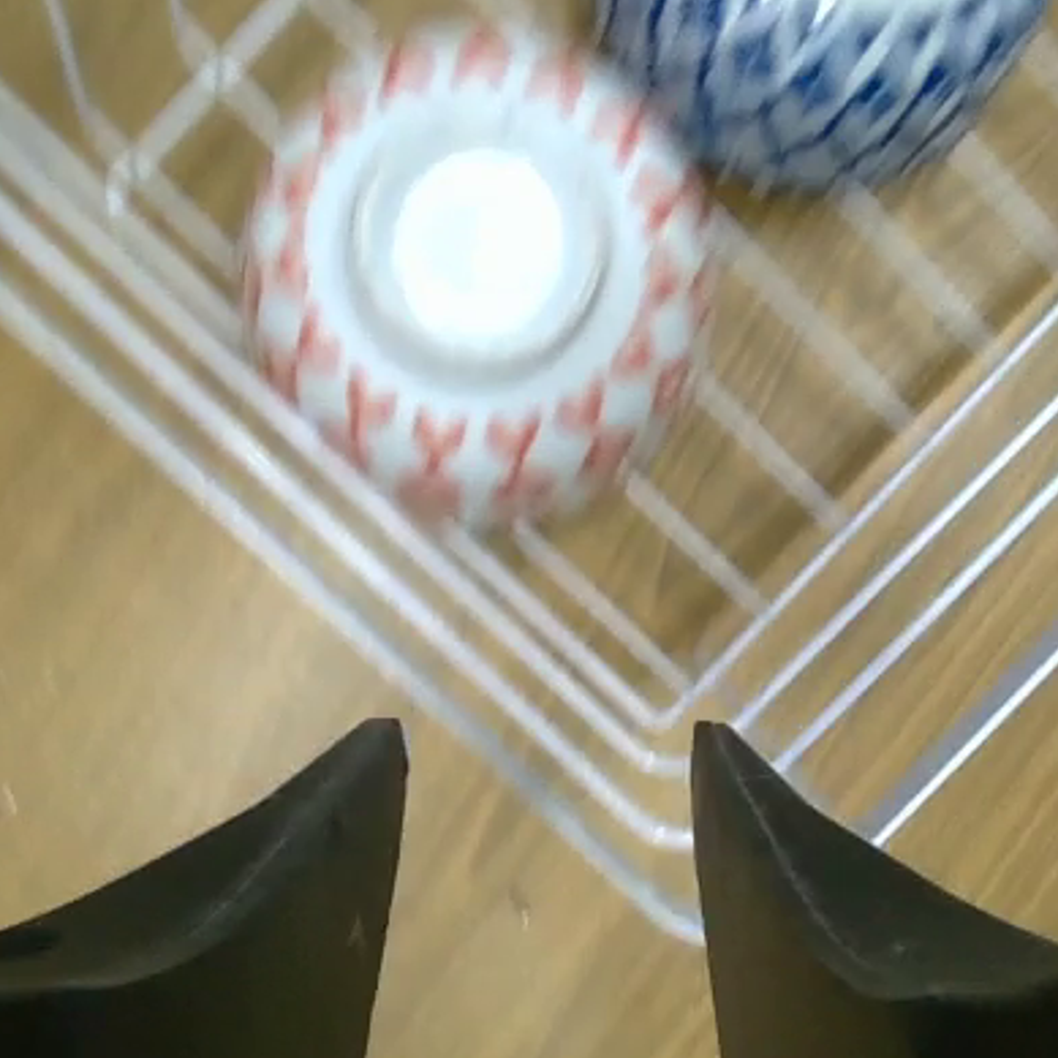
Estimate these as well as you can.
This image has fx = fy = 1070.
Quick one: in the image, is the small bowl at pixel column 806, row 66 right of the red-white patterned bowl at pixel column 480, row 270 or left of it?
Right
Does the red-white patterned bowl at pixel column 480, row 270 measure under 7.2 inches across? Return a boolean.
True
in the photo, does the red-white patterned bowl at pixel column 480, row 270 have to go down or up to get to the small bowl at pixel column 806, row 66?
Up
